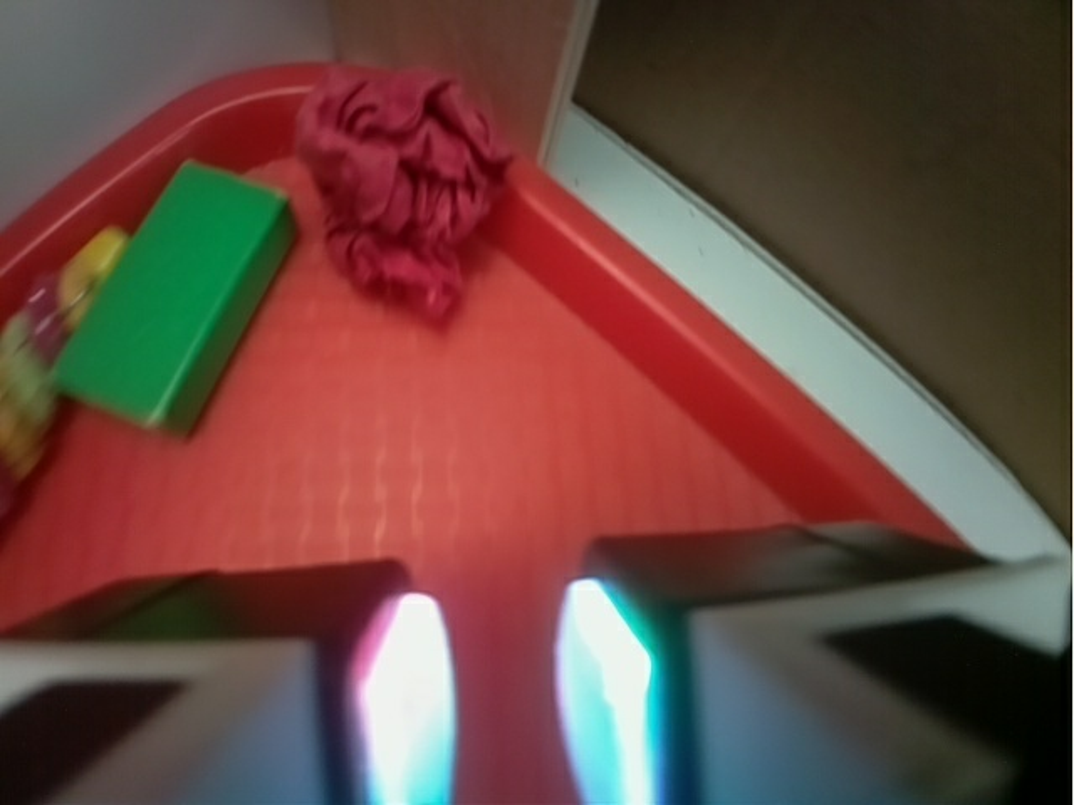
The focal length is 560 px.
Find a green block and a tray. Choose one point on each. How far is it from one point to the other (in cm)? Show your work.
Green block: pixel (155, 342), depth ~ 11.8 cm
Tray: pixel (583, 406), depth ~ 14.0 cm
Difference in the image plane ~ 9.7 cm
Depth difference = 14.0 - 11.8 = 2.2 cm
Total distance = sqrt(difference in the image plane**2 + depth difference**2) = sqrt(9.7**2 + 2.2**2) = 9.9 cm
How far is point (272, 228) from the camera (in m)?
0.13
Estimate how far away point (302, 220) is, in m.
0.14
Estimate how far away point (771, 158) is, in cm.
14.2
